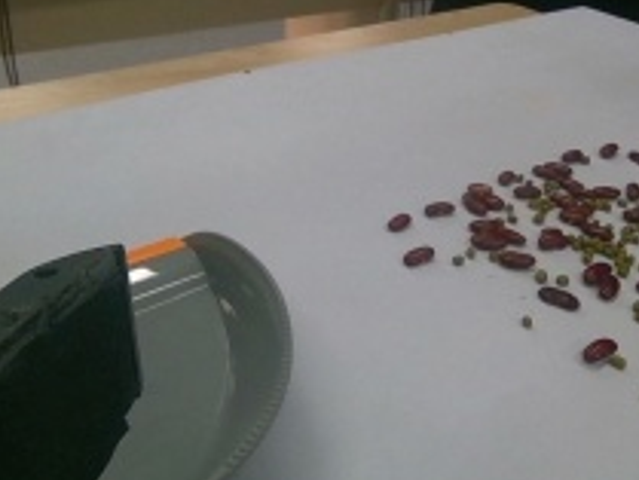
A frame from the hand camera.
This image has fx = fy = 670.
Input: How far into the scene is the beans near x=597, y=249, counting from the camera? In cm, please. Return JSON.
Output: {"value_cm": 30.1}
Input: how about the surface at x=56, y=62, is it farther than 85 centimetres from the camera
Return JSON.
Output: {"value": true}
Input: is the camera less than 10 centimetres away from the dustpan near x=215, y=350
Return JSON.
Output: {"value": false}
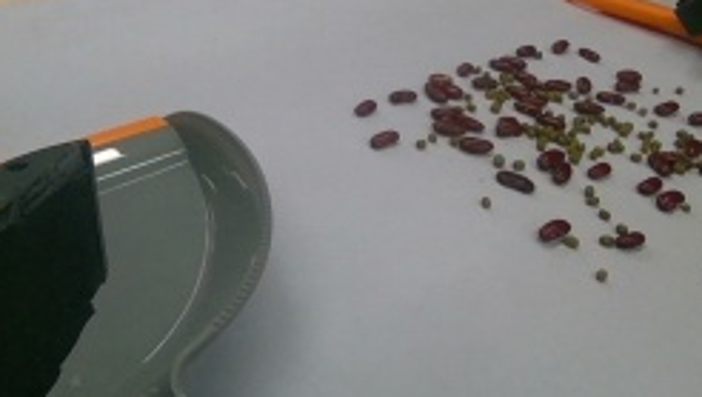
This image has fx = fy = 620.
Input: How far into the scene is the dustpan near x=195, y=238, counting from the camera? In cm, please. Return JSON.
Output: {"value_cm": 23.3}
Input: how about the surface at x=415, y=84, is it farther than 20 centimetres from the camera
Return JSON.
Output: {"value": true}
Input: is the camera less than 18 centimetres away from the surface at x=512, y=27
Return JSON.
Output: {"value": false}
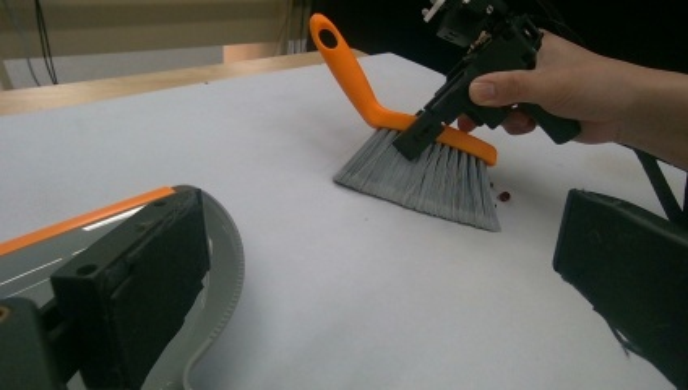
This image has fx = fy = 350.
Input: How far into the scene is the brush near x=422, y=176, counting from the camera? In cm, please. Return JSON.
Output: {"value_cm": 30.6}
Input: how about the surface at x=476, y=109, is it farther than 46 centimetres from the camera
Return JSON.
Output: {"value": false}
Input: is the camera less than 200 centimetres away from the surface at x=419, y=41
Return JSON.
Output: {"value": true}
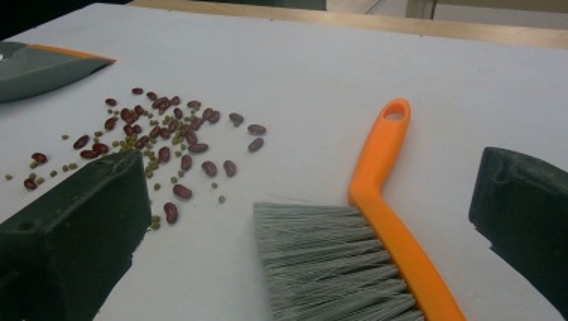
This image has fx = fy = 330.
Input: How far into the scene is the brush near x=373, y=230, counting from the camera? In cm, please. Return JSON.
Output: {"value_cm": 18.0}
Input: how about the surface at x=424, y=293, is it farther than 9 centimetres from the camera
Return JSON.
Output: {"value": true}
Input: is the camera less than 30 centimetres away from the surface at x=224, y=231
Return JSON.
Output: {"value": true}
